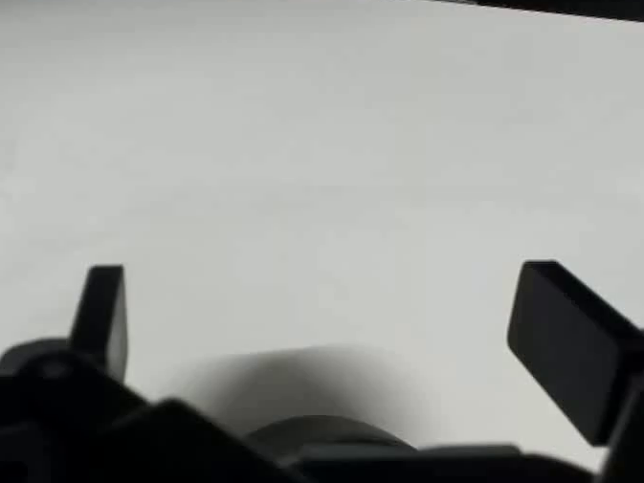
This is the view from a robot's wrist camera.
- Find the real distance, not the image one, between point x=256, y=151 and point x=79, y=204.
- Straight-line distance, point x=256, y=151 to point x=79, y=204: 10.9 centimetres.
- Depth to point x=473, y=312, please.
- Relative to the camera, point x=473, y=312 sits at a depth of 46.8 centimetres.
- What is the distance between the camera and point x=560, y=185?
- Point x=560, y=185 is at a depth of 47.1 centimetres.
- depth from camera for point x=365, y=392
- The distance from the camera to point x=365, y=392 is 45.6 centimetres.
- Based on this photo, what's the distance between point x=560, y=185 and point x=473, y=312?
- Point x=560, y=185 and point x=473, y=312 are 9.6 centimetres apart.
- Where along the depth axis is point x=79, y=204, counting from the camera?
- The depth of point x=79, y=204 is 39.4 centimetres.
